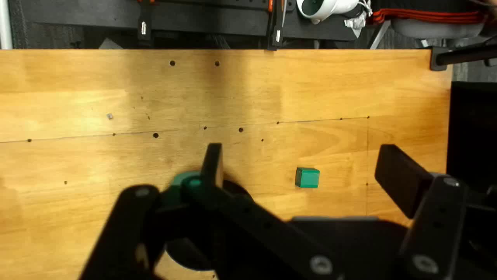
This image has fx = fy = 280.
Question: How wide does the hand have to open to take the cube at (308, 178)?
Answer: 5.3 cm

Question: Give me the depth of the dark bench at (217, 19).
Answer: 57.5 cm

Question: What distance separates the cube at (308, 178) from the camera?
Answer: 63.1 cm

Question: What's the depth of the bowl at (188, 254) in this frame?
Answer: 49.9 cm

